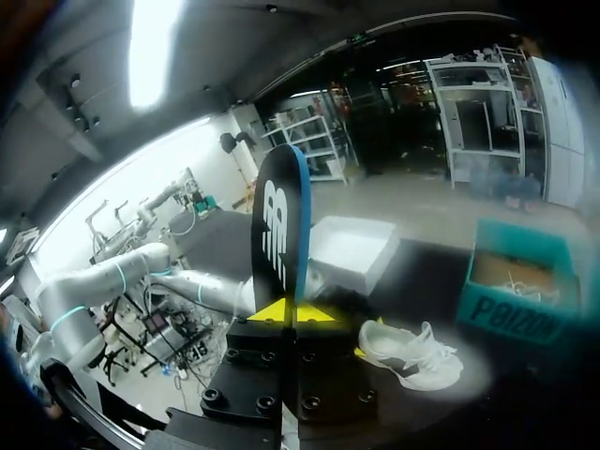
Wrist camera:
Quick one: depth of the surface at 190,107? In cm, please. Roughly 368.4 cm.
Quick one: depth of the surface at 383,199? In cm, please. Roughly 267.1 cm.
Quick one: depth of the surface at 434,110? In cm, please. Roughly 266.6 cm.
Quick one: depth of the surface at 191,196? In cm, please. Roughly 151.0 cm.
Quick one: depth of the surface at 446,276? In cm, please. Roughly 49.0 cm.
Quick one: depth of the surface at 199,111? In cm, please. Roughly 384.2 cm.
